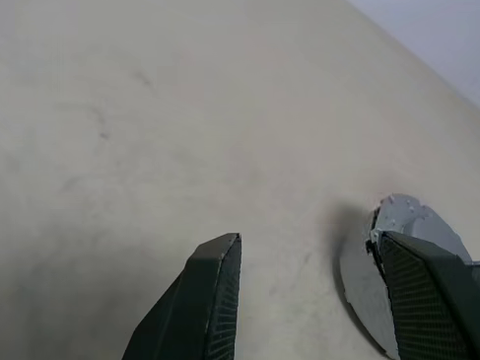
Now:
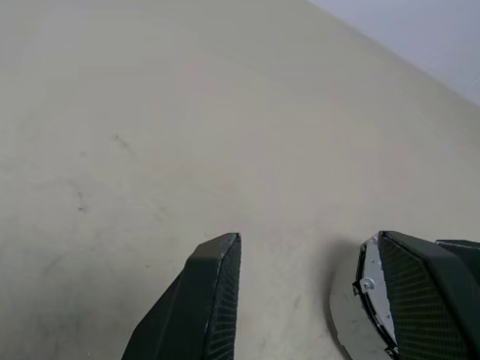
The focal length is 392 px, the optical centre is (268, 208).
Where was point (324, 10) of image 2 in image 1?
out of view
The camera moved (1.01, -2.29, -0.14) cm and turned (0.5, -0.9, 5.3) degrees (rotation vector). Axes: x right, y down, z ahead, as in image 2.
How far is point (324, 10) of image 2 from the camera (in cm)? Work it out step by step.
Same point in image 1: out of view, so can't triangulate
Estimated depth ≈ 64.8 cm
